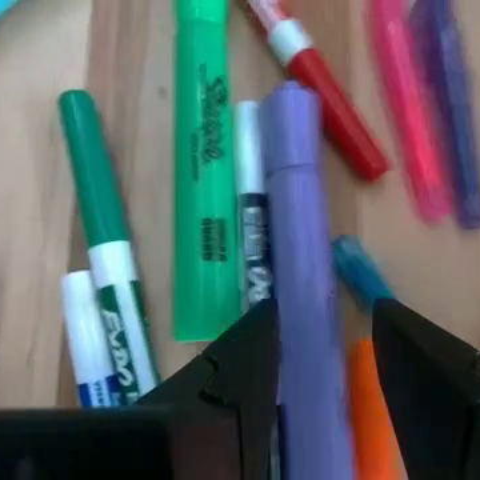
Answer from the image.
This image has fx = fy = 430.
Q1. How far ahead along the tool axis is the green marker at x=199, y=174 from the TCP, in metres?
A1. 0.024 metres forward.

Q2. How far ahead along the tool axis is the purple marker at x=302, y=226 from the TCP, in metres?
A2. 0.022 metres forward.

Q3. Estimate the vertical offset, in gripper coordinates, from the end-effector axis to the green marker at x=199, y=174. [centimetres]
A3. You'd move 3.1 centimetres up.

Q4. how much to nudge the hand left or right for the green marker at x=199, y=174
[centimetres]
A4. Should be 3.6 centimetres left.

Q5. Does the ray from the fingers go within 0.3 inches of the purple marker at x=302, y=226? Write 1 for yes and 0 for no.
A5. 0

